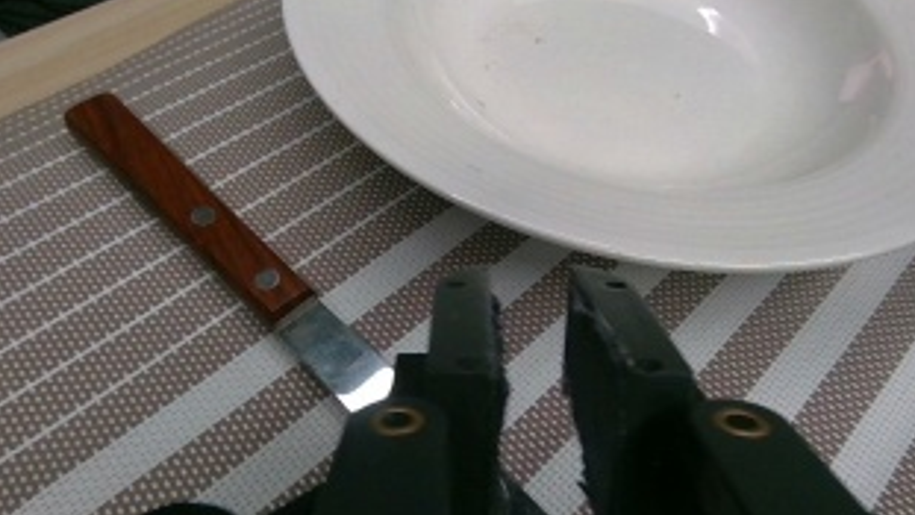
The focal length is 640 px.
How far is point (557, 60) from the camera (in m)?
0.210
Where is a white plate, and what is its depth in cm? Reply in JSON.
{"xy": [701, 95], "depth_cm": 20.5}
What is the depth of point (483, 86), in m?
0.200
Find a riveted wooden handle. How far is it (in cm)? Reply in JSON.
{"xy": [104, 122], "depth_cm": 18.0}
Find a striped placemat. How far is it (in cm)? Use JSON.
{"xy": [80, 392], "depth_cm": 14.3}
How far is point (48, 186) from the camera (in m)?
0.176
